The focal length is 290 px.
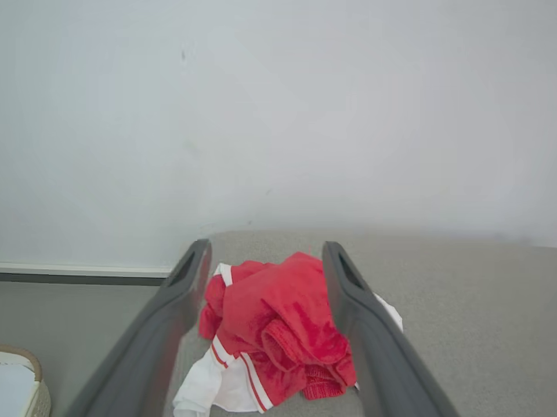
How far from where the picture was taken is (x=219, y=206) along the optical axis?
0.625m

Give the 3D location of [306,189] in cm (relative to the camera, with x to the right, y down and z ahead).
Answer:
(5.8, -4.0, 61.2)

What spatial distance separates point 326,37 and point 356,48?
51mm

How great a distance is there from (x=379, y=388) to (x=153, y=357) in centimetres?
5.2

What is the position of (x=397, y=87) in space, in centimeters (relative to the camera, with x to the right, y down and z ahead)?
(20.1, -20.6, 49.6)

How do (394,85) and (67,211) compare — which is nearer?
(394,85)

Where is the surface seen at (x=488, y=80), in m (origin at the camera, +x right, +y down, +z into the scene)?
(0.359, -0.219, 0.494)

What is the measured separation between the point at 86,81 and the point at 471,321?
0.720 meters

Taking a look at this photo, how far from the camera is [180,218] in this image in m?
0.639

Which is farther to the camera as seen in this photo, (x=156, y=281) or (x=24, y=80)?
(x=156, y=281)

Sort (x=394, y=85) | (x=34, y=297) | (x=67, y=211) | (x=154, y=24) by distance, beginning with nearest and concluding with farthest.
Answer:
1. (x=154, y=24)
2. (x=394, y=85)
3. (x=67, y=211)
4. (x=34, y=297)

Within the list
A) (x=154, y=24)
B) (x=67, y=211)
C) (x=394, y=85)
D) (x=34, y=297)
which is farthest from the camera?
(x=34, y=297)

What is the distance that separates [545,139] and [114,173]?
86.4 centimetres

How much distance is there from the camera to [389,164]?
22.96 inches

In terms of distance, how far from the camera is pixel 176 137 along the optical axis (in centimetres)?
52.6

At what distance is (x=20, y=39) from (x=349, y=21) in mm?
499

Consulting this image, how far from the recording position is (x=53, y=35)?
41.7 cm

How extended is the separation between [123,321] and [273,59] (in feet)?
2.275

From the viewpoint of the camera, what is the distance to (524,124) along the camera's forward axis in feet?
1.778

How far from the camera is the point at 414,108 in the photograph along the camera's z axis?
1.699 feet

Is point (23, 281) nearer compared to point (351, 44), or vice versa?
point (351, 44)

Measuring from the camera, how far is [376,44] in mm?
457

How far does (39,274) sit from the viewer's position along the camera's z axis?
2.314 feet
